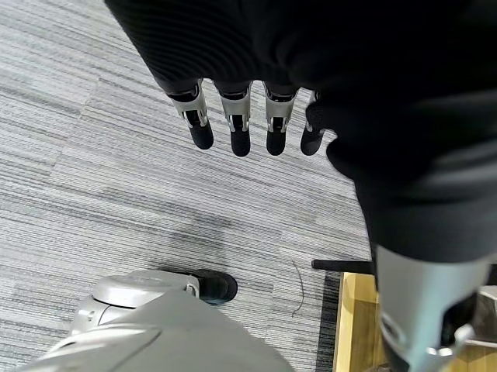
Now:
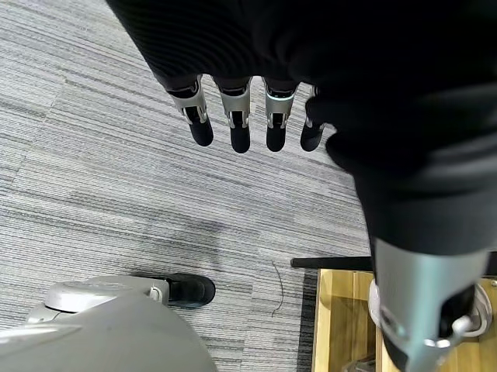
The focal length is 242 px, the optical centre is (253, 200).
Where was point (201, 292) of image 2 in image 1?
[224, 289]
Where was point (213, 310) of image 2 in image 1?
[235, 307]
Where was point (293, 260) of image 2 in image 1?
[314, 261]
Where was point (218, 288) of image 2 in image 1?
[240, 286]
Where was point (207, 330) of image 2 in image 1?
hidden
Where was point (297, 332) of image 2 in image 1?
[316, 333]
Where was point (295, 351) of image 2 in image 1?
[314, 352]
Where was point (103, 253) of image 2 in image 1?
[133, 247]
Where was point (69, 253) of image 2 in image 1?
[101, 246]
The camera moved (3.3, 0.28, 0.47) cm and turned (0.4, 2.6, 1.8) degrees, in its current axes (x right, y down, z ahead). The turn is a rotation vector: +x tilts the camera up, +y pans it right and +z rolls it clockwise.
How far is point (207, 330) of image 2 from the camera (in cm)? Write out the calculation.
In image 1: hidden, so can't triangulate
Depth by eye: about 58.1 cm
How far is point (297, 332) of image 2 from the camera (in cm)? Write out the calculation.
In image 1: (316, 333)
Lens distortion: small
Corrected for the turn = (316, 333) rotated by (-0.4, -2.6, -1.8) degrees = (309, 332)
Parallax in x = 309 - 297 = 12 px
Pixels from centre = 309 - 253 = 56 px
Depth = (focal length * move right - pixels from centre * move ahead) / parallax = (242 * 3.3 - 56 * 0.47) / 12 = (798.6 - 26.32) / 12 = 772.28 / 12 = 64.4 cm
